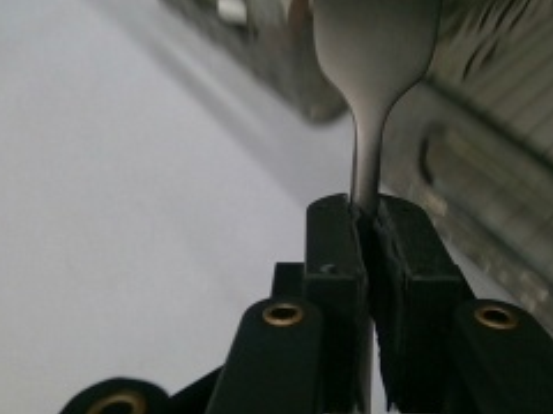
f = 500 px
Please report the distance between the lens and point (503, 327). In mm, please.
64 mm.

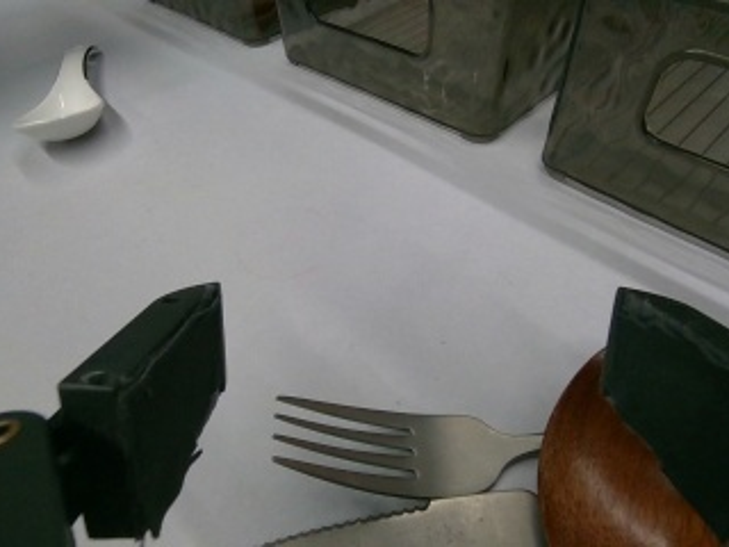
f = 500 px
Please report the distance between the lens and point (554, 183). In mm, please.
208 mm.

